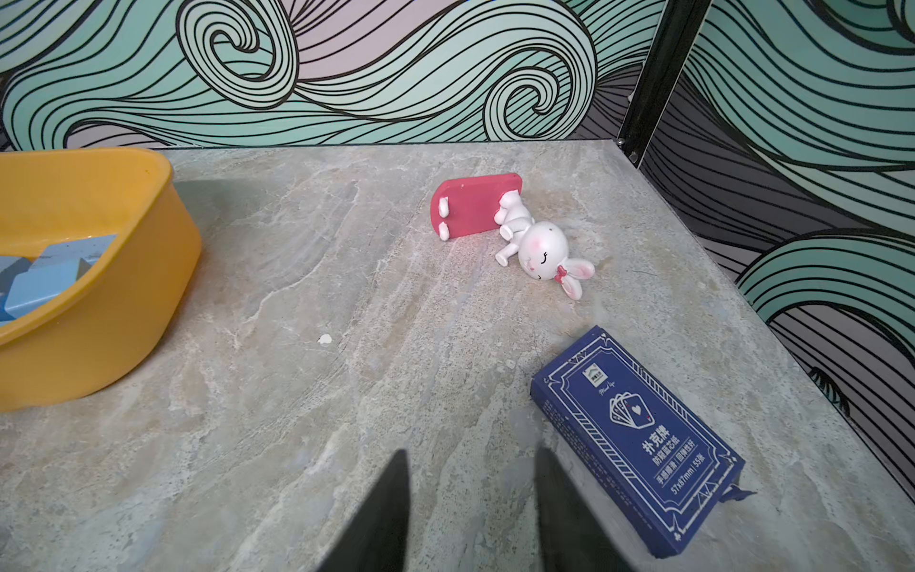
Relative to my gripper, is the dark blue card box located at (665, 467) on the left or the right?
right
how far r the fingers from the red board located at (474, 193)
Answer in centimetres. Round it.
20 centimeters
What distance lies between the small bunny toy and the tips of the gripper? Answer in centimetres. Round it.
18 centimeters
if the hand moves 9 centimeters straight ahead, does it still fall short of the dark blue card box
nope
